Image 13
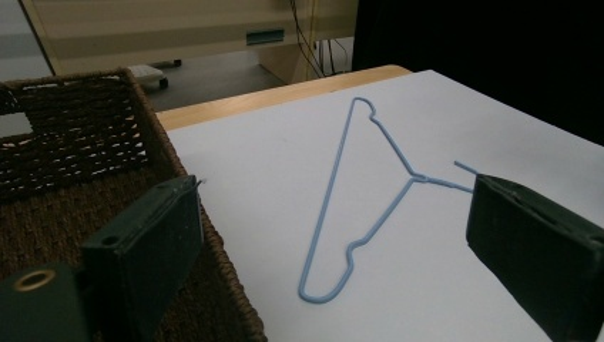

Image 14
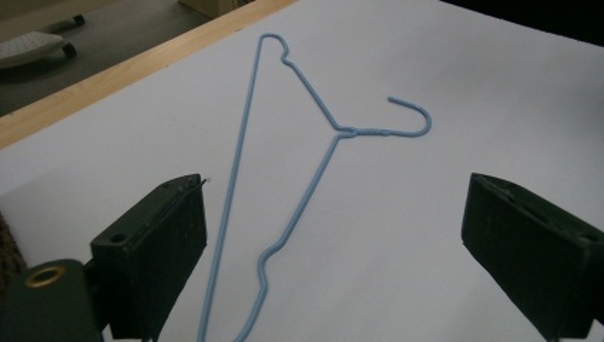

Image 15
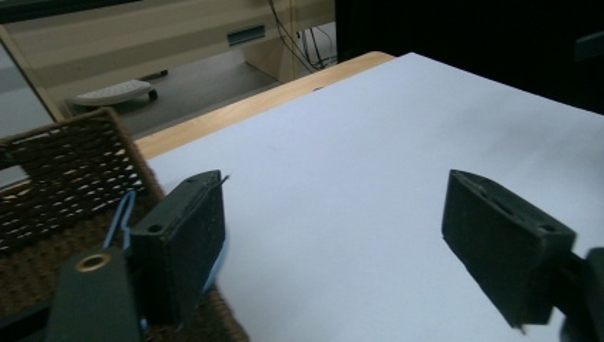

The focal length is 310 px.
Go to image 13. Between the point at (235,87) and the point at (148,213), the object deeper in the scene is the point at (235,87).
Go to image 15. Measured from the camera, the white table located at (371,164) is 41.8cm away.
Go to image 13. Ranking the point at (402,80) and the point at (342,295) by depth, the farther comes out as the point at (402,80).
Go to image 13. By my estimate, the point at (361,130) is 47.5cm from the camera.
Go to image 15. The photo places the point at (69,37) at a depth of 113.0cm.
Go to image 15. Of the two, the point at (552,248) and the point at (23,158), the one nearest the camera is the point at (552,248).
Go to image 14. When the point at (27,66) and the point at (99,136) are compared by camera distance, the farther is the point at (27,66).
